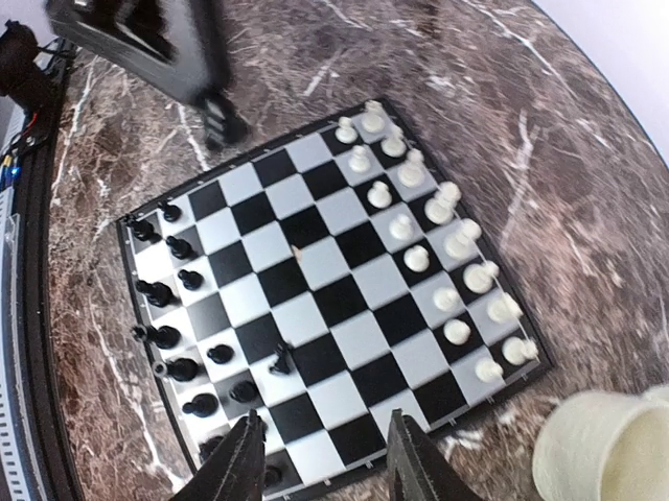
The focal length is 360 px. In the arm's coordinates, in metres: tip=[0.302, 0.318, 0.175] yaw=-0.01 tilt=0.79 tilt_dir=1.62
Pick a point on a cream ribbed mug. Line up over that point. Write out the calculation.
Cream ribbed mug: at (602, 444)
Where the gripper would land: (340, 399)
Offset right in the image ≈ 0.160 m
Offset up in the image ≈ -0.042 m
Image right, in the arm's axes = (cos(yaw), sin(yaw)) = (cos(-0.01), sin(-0.01)) = (1.000, -0.010)
Image up, in the arm's axes = (-sin(yaw), cos(yaw)) = (0.010, 1.000)
Move = offset right × image right + offset up × image up = 0.160 × (1.000, -0.010) + (-0.042) × (0.010, 1.000) = (0.160, -0.044) m
Target = tip + move = (0.302, 0.318) + (0.160, -0.044) = (0.462, 0.274) m
Distance to move = √(0.160² + (-0.044)²) = 0.166 m
Already lined up (within 0.02 m)? 0.166 ≥ 0.02, so no
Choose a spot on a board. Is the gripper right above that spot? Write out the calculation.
Board: at (298, 258)
Where the gripper would land: (340, 399)
Offset right in the image ≈ -0.030 m
Offset up in the image ≈ 0.104 m
Image right, in the arm's axes = (cos(yaw), sin(yaw)) = (cos(-0.01), sin(-0.01)) = (1.000, -0.010)
Image up, in the arm's axes = (-sin(yaw), cos(yaw)) = (0.010, 1.000)
Move = offset right × image right + offset up × image up = -0.030 × (1.000, -0.010) + 0.104 × (0.010, 1.000) = (-0.029, 0.104) m
Target = tip + move = (0.302, 0.318) + (-0.029, 0.104) = (0.273, 0.422) m
Distance to move = √((-0.029)² + 0.104²) = 0.108 m
Lined up (within 0.02 m)? 0.108 ≥ 0.02, so no
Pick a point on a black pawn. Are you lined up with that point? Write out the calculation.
Black pawn: at (203, 406)
Where the gripper would land: (340, 399)
Offset right in the image ≈ -0.096 m
Offset up in the image ≈ -0.009 m
Image right, in the arm's axes = (cos(yaw), sin(yaw)) = (cos(-0.01), sin(-0.01)) = (1.000, -0.010)
Image up, in the arm's axes = (-sin(yaw), cos(yaw)) = (0.010, 1.000)
Move = offset right × image right + offset up × image up = -0.096 × (1.000, -0.010) + (-0.009) × (0.010, 1.000) = (-0.096, -0.008) m
Target = tip + move = (0.302, 0.318) + (-0.096, -0.008) = (0.206, 0.310) m
Distance to move = √((-0.096)² + (-0.008)²) = 0.096 m
Lined up (within 0.02 m)? 0.096 ≥ 0.02, so no
